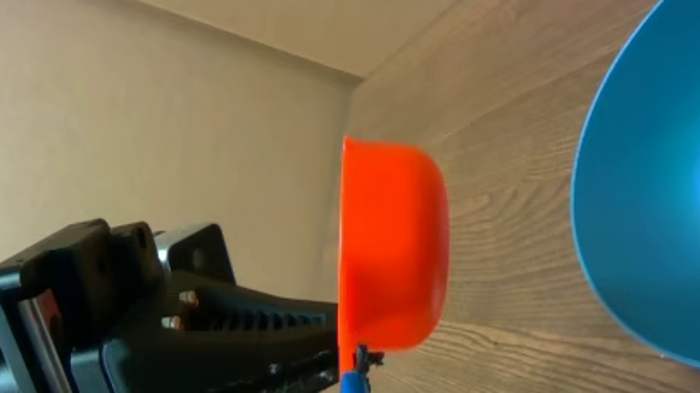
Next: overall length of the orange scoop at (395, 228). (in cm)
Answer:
5.6
